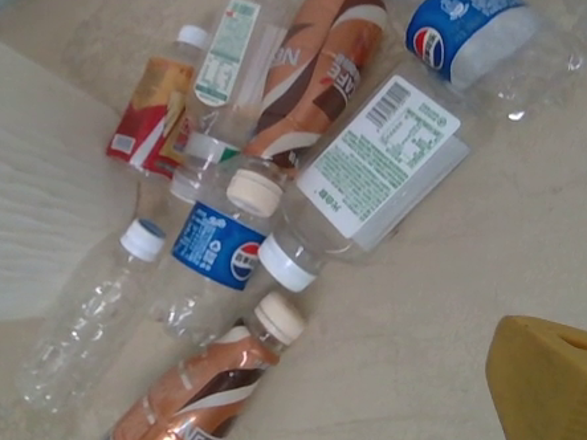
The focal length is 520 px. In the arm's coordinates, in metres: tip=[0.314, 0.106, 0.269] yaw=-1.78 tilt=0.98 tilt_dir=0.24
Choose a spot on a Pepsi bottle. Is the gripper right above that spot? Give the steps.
Pepsi bottle: at (217, 248)
Going straight down, the gripper lands at: (477, 351)
Error right in the image: about -0.137 m
Error up in the image: about 0.064 m
Image right, in the arm's axes = (cos(yaw), sin(yaw)) = (cos(-1.78), sin(-1.78)) = (-0.208, -0.978)
Image up, in the arm's axes = (-sin(yaw), cos(yaw)) = (0.978, -0.208)
Move = error right * image right + error up * image up = -0.137 * (-0.208, -0.978) + 0.064 * (0.978, -0.208) = (0.091, 0.121) m
Goal = tip + move = (0.314, 0.106) + (0.091, 0.121) = (0.405, 0.227) m
Length of the move = sqrt(0.091^2 + 0.121^2) = 0.151 m
Lined up (within 0.02 m)? 0.151 >= 0.02, so no
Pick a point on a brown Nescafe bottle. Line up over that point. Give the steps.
Brown Nescafe bottle: at (188, 407)
Going straight down, the gripper lands at: (477, 351)
Error right in the image: about -0.161 m
Error up in the image: about -0.032 m
Image right, in the arm's axes = (cos(yaw), sin(yaw)) = (cos(-1.78), sin(-1.78)) = (-0.208, -0.978)
Image up, in the arm's axes = (-sin(yaw), cos(yaw)) = (0.978, -0.208)
Move = error right * image right + error up * image up = -0.161 * (-0.208, -0.978) + (-0.032) * (0.978, -0.208) = (0.002, 0.164) m
Goal = tip + move = (0.314, 0.106) + (0.002, 0.164) = (0.316, 0.270) m
Length of the move = sqrt(0.002^2 + 0.164^2) = 0.164 m
Lined up to begin with (within 0.02 m)? 0.164 >= 0.02, so no
